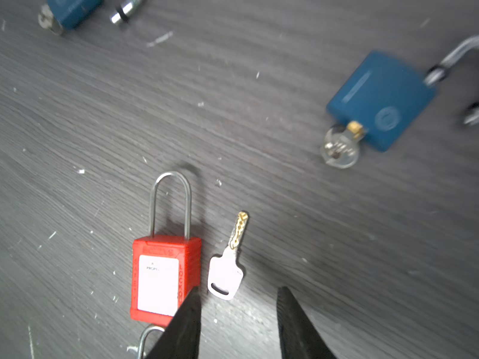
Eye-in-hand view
If the gripper must move toward the blue padlock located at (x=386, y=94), should it shift right or left in this view?
Right
Which way could the small silver key located at (x=226, y=274) slide in the image and risk hitting the blue padlock, left or right?
Right
